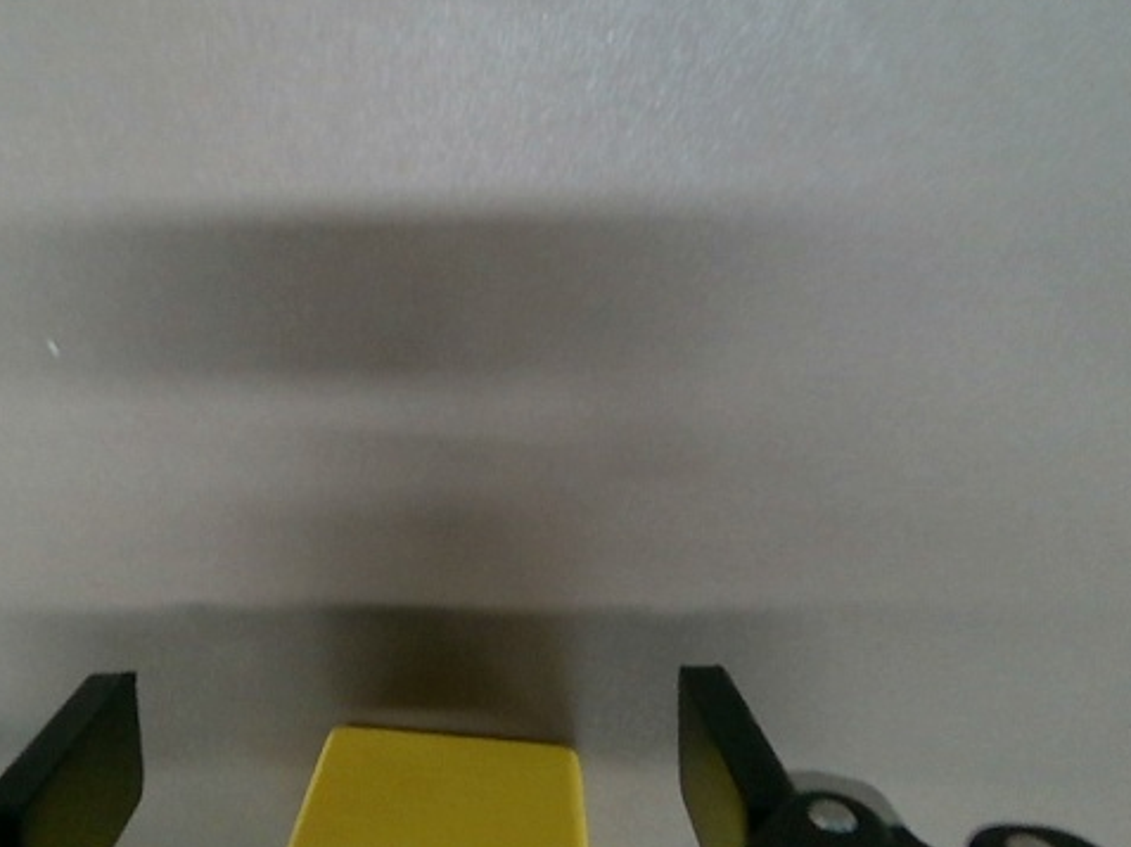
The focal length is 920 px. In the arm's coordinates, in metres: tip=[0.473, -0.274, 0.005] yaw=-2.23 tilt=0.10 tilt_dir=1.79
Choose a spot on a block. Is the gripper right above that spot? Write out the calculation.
Block: at (432, 824)
Where the gripper would land: (419, 643)
Offset right in the picture ≈ 0.005 m
Offset up in the picture ≈ -0.021 m
Picture right, in the arm's axes = (cos(yaw), sin(yaw)) = (cos(-2.23), sin(-2.23)) = (-0.612, -0.790)
Picture up, in the arm's axes = (-sin(yaw), cos(yaw)) = (0.790, -0.612)
Move = offset right × picture right + offset up × picture up = 0.005 × (-0.612, -0.790) + (-0.021) × (0.790, -0.612) = (-0.020, 0.009) m
New position = tip + move = (0.473, -0.274) + (-0.020, 0.009) = (0.453, -0.265) m
Length of the move = √((-0.020)² + 0.009²) = 0.022 m
Lined up (within 0.02 m)? 0.022 ≥ 0.02, so no
